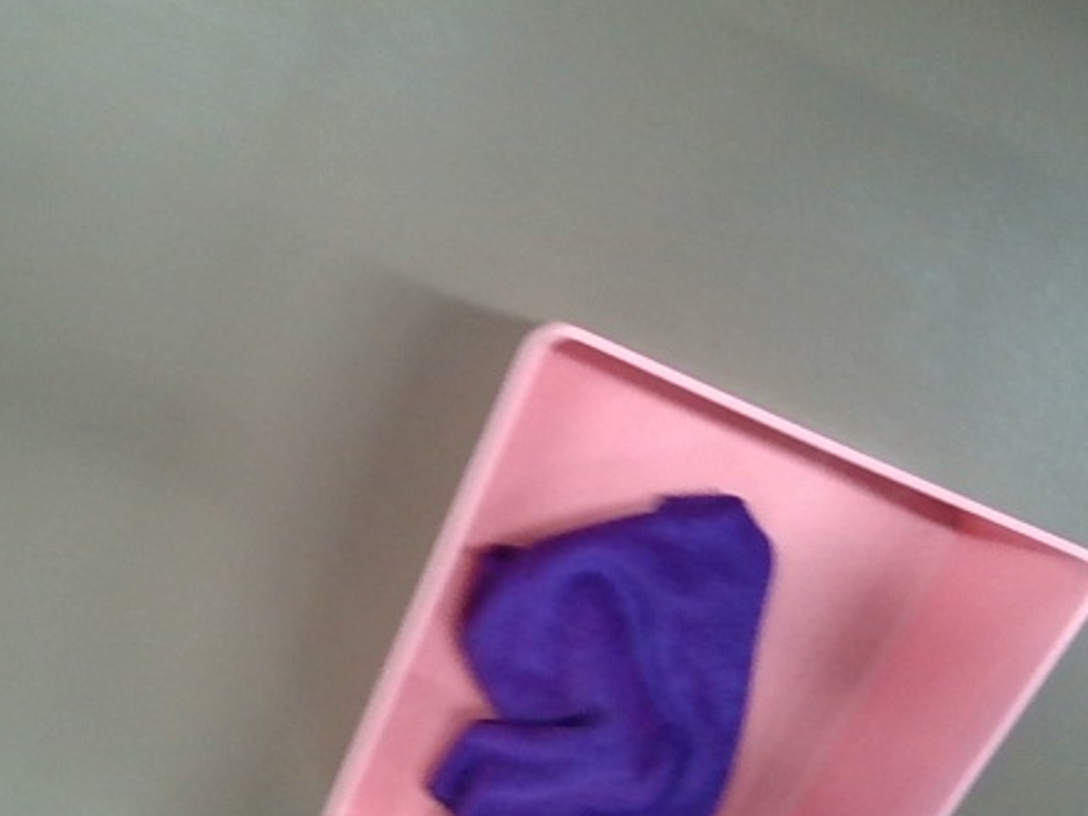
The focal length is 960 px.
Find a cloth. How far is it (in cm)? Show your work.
Pixel: (613, 693)
Opposite edges: (471, 674), (741, 728)
Size in pixels = sqrt((741 - 471)^2 + (728 - 674)^2) = 275 px
Real size: about 13.7 cm
Depth = focal length * real size / size in pixels = 960 * 13.7 / 275 = 47.8 cm
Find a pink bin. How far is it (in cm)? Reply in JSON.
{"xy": [853, 770], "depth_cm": 47.3}
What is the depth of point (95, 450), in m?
0.477
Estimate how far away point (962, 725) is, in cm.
40.6
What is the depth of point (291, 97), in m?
0.422
